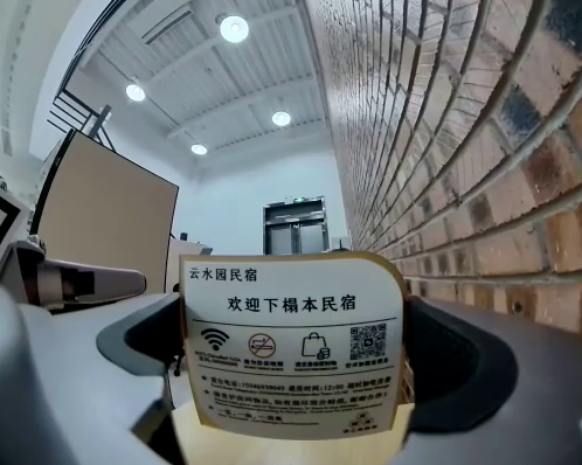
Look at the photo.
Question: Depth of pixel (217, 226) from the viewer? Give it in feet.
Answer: approximately 17.7 ft

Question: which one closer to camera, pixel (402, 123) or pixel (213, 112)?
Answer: pixel (402, 123)

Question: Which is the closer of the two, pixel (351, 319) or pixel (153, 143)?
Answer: pixel (351, 319)

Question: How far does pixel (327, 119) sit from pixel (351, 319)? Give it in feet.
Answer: approximately 18.9 ft

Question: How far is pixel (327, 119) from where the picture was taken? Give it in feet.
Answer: approximately 15.1 ft

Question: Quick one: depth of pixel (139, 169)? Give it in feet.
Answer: approximately 3.2 ft

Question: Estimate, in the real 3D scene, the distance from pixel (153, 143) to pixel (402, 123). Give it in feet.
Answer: approximately 21.2 ft

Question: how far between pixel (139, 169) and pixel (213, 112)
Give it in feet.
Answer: approximately 15.2 ft

